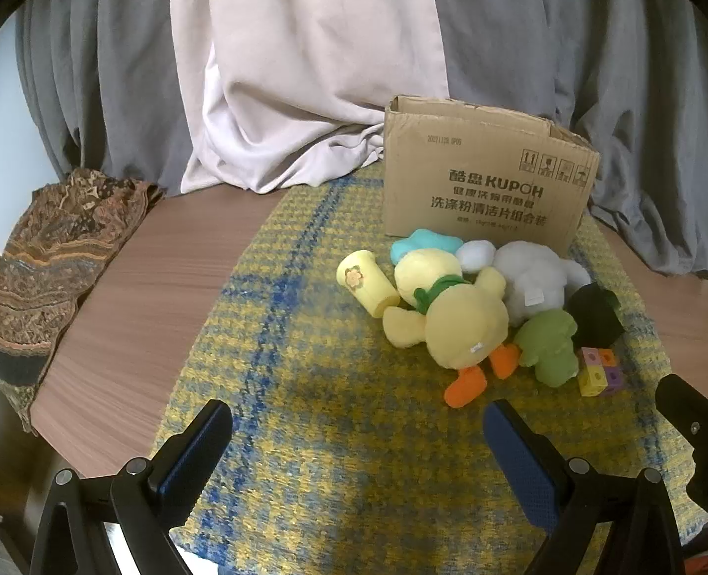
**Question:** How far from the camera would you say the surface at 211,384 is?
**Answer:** 9.1 in

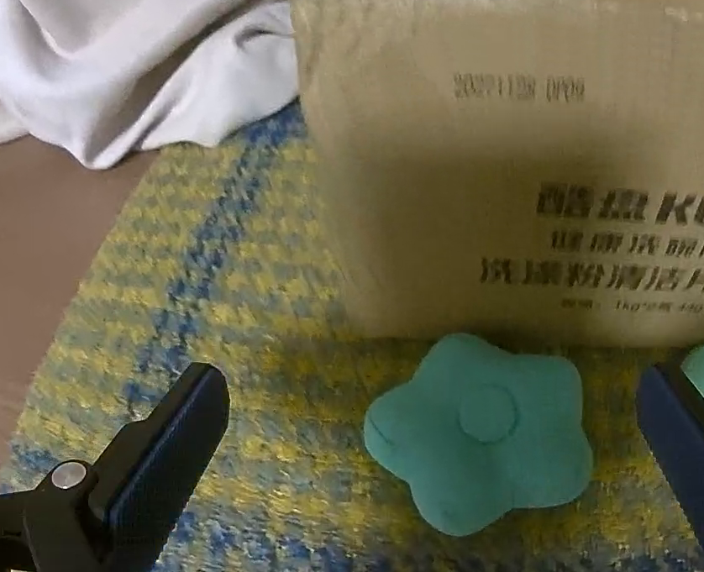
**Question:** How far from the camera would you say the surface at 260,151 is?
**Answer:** 13.0 in

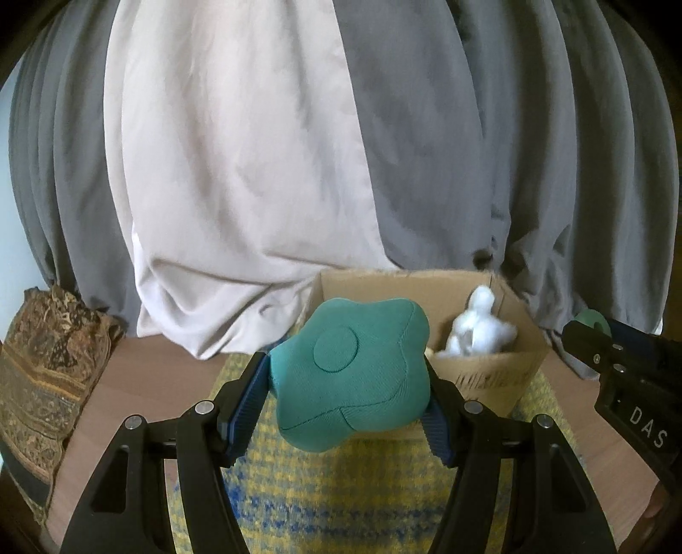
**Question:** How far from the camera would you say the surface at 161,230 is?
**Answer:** 11.2 in

